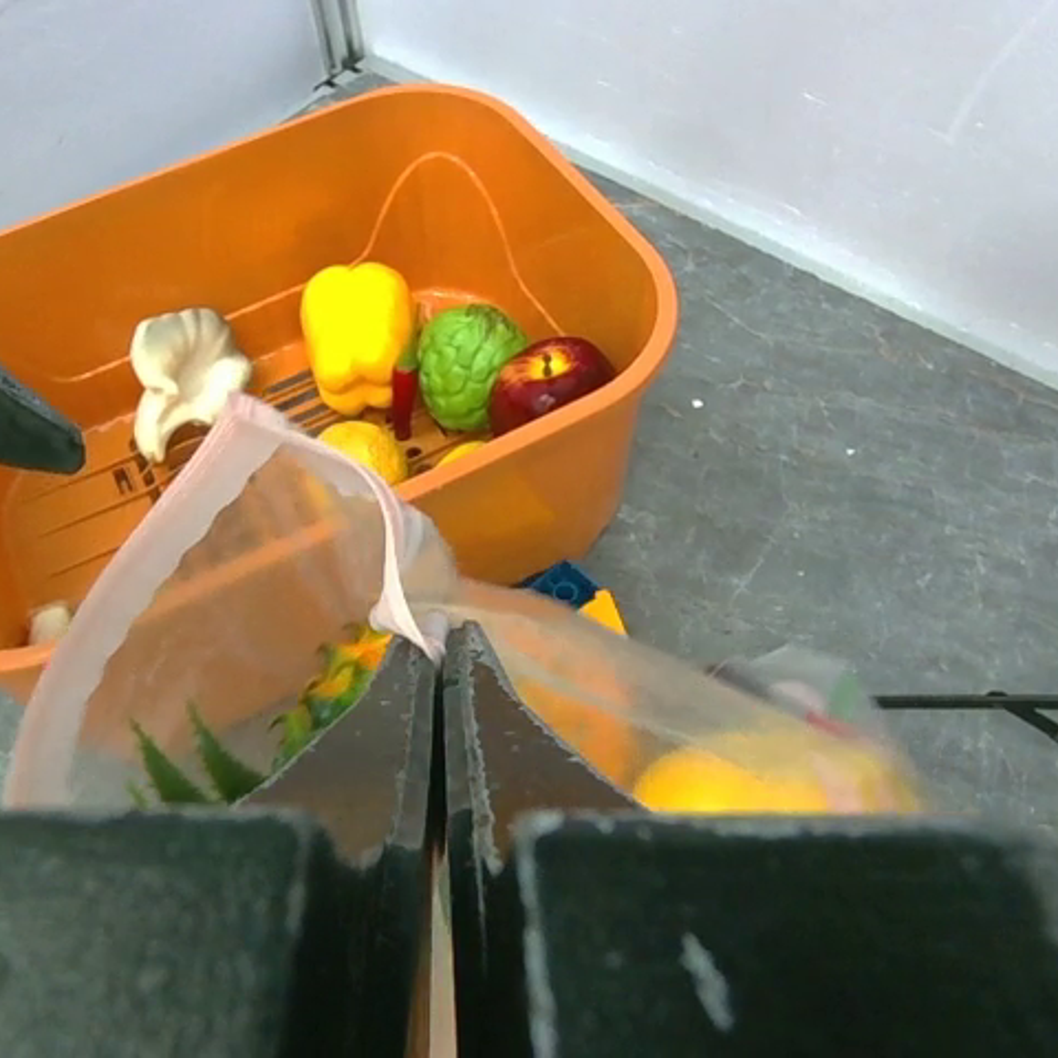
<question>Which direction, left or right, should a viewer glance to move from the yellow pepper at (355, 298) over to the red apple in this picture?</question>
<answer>Right</answer>
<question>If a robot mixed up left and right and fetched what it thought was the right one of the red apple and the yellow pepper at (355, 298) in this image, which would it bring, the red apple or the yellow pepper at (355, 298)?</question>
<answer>The yellow pepper</answer>
